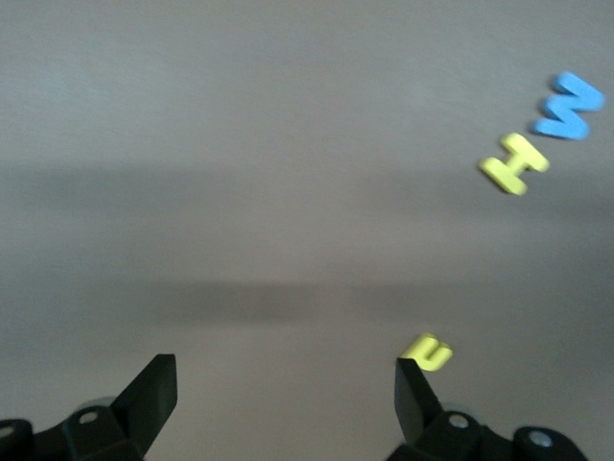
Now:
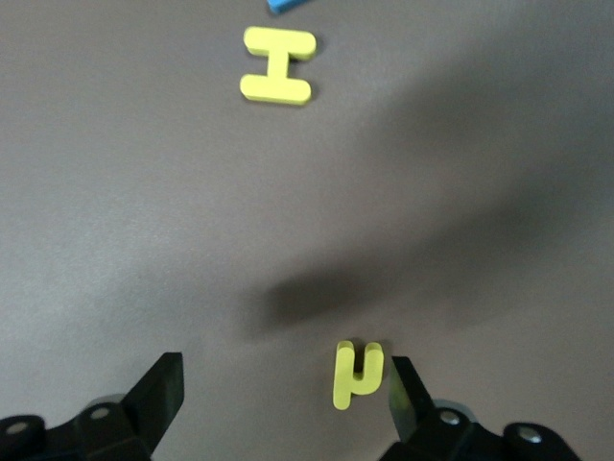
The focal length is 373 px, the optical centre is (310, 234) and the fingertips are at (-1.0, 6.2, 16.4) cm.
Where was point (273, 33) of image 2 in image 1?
[528, 146]
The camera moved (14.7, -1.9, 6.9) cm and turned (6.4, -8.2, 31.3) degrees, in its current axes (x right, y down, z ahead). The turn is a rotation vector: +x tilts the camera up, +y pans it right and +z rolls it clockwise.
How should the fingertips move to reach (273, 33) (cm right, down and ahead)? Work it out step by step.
Same point in image 1: (528, 146)
Lens distortion: small
Corrected for the turn = (528, 146) rotated by (-6.4, 8.2, -31.3) degrees = (520, 63)
Shift in x = 520 - 273 = 247 px
Pixels from centre = 520 - 310 = 210 px
Depth = (focal length · move right - pixels from centre · move ahead) / shift = (373 · 14.7 - 210 · 6.9) / 247 = (5483.1 - 1449) / 247 = 4034.1 / 247 = 16.3 cm
Right of the camera = (x - centre x) · depth / focal length = (273 - 310) · 16.3 / 373 = -1.6 cm
Down from the camera = (y - centre y) · depth / focal length = (33 - 234) · 16.3 / 373 = -8.8 cm
From the fingertips = (right, down, depth) - fingertips = (-1.6, -8.8, 16.3) - (-1.0, 6.2, 16.4) = (-0.6, -15.0, -0.1) cm
Between the fingers? no
